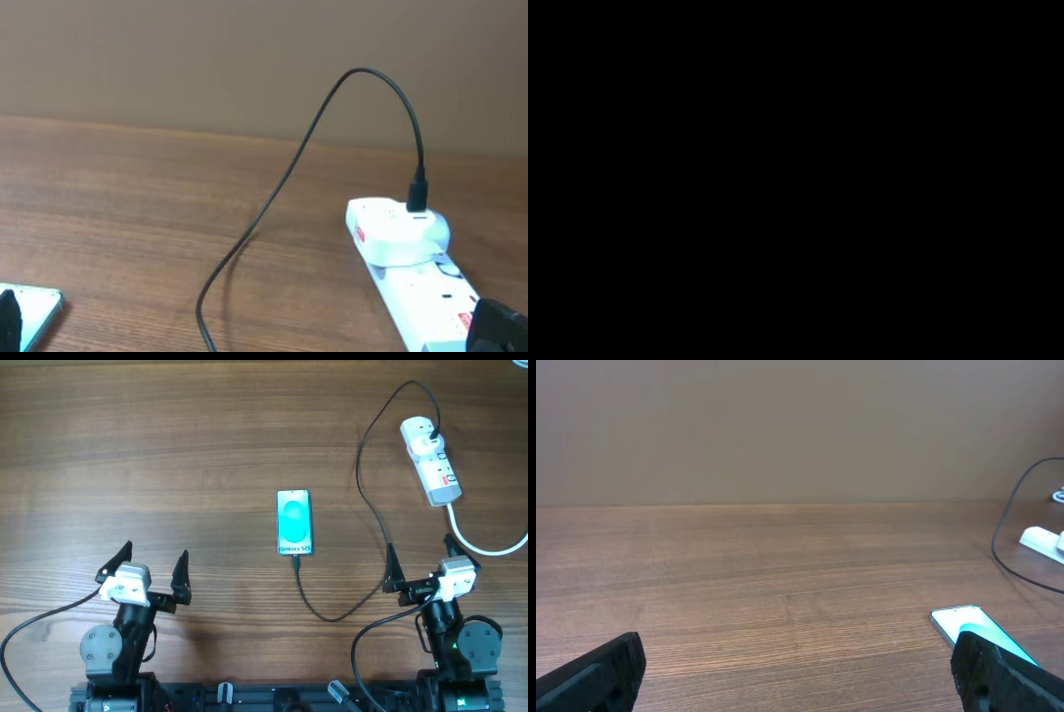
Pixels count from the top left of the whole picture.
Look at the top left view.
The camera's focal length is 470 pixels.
left or right to line up w/ the socket seen at <421, 295>? Answer in a sentence. That's right.
How far forward must the end effector still travel before its fingertips draw level with the socket seen at <421, 295>? (Unit: inches) Tell me briefly. 7.4 inches.
